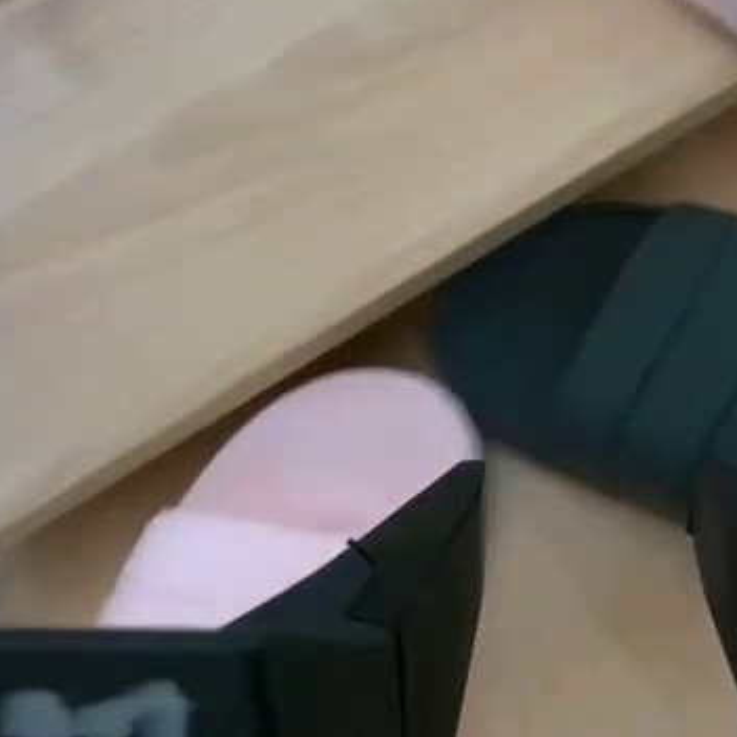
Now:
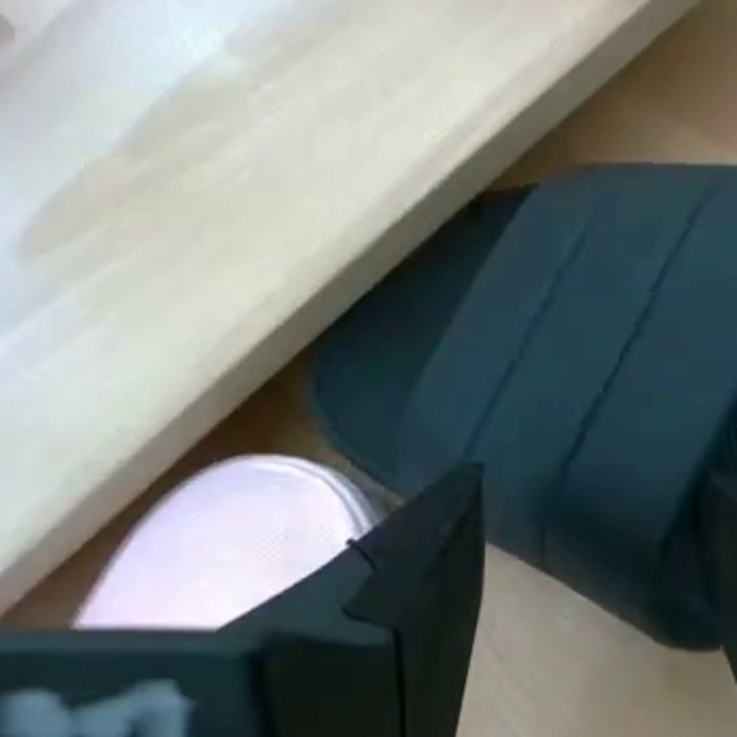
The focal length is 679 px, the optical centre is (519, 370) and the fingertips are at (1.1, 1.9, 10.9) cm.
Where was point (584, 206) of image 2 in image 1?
[708, 244]
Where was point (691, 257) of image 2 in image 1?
out of view
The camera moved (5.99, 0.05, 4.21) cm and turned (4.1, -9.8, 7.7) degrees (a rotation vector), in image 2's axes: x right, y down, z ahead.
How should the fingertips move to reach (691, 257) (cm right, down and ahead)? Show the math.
Same point in image 1: out of view, so can't triangulate
Depth ≈ 12.5 cm
Right of the camera = (x - centre x) × depth / focal length = (691 - 519) × 12.5 / 679 = 3.2 cm
Down from the camera = (y - centre y) × depth / focal length = (257 - 370) × 12.5 / 679 = -2.1 cm
Offset = (right, down, depth) - fingertips = (3.2, -2.1, 12.5) - (1.1, 1.9, 10.9) = (2.1, -4.0, 1.6) cm
Would the fingertips close on that exact spot? no
